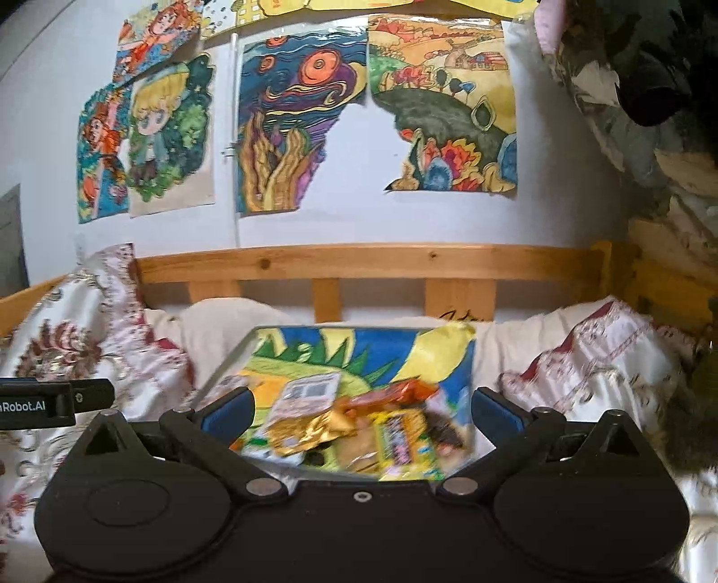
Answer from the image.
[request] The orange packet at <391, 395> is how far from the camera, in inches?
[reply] Close to 13.4 in.
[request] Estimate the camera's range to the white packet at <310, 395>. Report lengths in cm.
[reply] 41.2 cm or so.
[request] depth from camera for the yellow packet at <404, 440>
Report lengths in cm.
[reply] Close to 29.8 cm.
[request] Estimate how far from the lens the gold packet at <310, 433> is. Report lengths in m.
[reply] The camera is 0.333 m from the gold packet at <310, 433>.
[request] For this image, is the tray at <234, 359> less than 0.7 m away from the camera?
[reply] yes
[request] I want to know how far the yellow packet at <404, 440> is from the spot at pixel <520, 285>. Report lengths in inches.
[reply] Around 14.1 in.
